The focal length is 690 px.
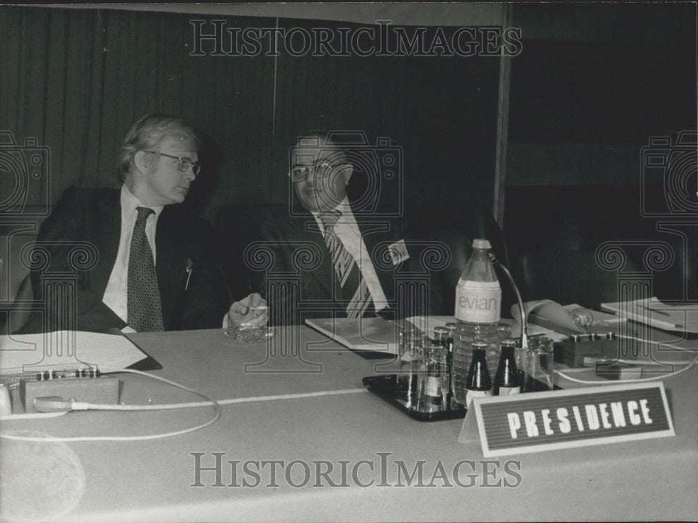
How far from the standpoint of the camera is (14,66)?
8.77 ft

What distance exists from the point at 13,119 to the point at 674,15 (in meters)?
3.10

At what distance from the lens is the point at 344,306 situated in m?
2.25

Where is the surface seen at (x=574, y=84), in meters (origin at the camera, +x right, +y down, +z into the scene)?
(1.11, -0.87, 3.39)

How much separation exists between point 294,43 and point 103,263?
1.40 meters

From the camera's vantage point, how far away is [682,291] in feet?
8.69

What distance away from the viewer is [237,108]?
2.95 metres

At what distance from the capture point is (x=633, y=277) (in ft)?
7.38

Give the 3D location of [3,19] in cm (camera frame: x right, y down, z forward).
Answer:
(-133, -93, 264)

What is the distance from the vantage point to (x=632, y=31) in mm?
3402

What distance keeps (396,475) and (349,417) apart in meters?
0.20

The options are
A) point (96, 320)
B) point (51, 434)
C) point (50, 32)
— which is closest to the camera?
point (51, 434)

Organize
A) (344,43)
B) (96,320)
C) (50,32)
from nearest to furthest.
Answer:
(96,320) → (50,32) → (344,43)

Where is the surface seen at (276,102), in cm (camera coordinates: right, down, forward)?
(-32, -69, 299)

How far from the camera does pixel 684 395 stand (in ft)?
3.99

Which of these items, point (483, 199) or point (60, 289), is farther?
point (483, 199)

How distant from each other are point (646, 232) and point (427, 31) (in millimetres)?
1509

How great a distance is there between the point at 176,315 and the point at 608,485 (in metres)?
1.73

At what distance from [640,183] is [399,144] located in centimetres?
133

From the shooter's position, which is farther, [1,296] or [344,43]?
[344,43]

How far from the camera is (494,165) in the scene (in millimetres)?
3371

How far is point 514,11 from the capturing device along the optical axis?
3.29 meters
